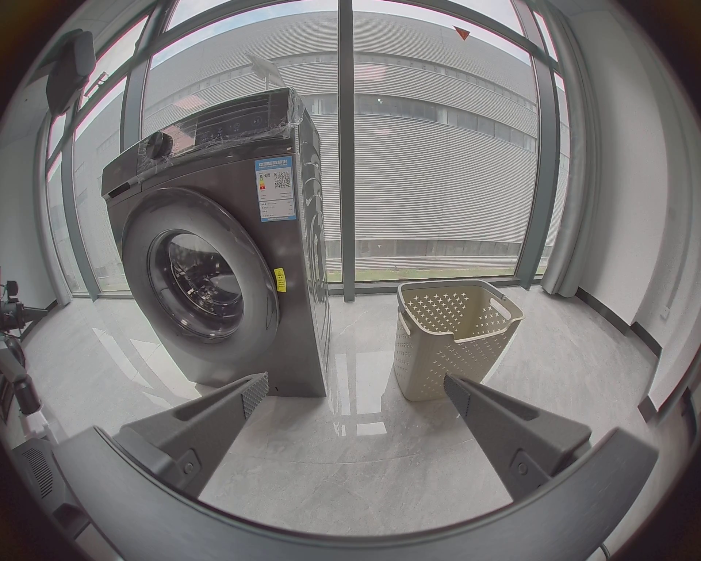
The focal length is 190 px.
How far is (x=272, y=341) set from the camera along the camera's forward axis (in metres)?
0.46

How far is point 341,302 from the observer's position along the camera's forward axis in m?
1.15

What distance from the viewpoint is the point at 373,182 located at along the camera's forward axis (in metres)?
0.96

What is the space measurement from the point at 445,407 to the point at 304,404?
1.622 feet

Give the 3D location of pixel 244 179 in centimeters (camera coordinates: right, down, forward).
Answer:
(-18.6, -17.5, 27.9)

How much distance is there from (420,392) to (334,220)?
0.90 m

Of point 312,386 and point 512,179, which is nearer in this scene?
point 312,386

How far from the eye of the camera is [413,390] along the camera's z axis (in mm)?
552

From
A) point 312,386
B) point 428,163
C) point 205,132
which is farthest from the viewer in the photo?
point 428,163

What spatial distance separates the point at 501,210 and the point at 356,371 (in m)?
1.39

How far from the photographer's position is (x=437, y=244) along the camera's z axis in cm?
117.8

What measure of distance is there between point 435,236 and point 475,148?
0.62 metres

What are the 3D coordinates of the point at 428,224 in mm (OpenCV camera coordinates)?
(473, -347, 1103)

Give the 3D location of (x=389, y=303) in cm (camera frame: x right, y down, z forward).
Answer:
(23.1, 14.0, 113.4)

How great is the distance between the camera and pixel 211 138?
9.18 inches

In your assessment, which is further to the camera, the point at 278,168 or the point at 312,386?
the point at 312,386

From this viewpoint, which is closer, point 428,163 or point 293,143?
point 293,143

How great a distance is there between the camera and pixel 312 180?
40.6 centimetres

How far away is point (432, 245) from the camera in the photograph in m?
1.18

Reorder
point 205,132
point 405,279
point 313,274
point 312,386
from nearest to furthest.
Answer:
point 205,132 < point 313,274 < point 312,386 < point 405,279

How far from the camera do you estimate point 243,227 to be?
322 millimetres

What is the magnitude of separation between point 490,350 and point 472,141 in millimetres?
1141

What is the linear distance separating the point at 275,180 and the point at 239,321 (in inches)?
13.70
